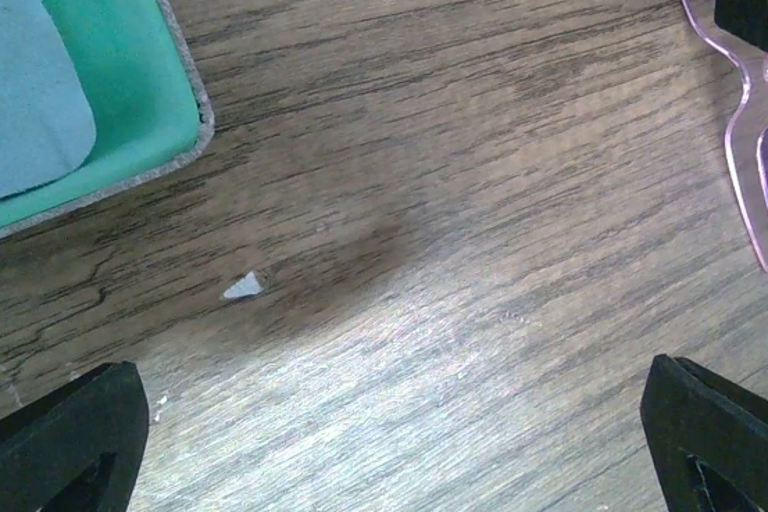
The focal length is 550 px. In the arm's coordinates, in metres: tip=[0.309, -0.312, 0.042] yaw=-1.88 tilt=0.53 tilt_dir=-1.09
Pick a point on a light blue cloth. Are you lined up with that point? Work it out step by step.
Light blue cloth: at (17, 117)
Spot straight below the gripper: (341, 337)
Error right in the picture ~ -0.059 m
Error up in the picture ~ 0.048 m
Picture right, in the arm's axes = (cos(yaw), sin(yaw)) = (cos(-1.88), sin(-1.88)) = (-0.304, -0.953)
Picture up, in the arm's axes = (-sin(yaw), cos(yaw)) = (0.953, -0.304)
Move = error right * picture right + error up * picture up = -0.059 * (-0.304, -0.953) + 0.048 * (0.953, -0.304) = (0.064, 0.042) m
New position = tip + move = (0.309, -0.312) + (0.064, 0.042) = (0.373, -0.270) m
Distance to move = sqrt(0.064**2 + 0.042**2) = 0.077 m
Lined up (within 0.02 m)? 0.077 >= 0.02, so no
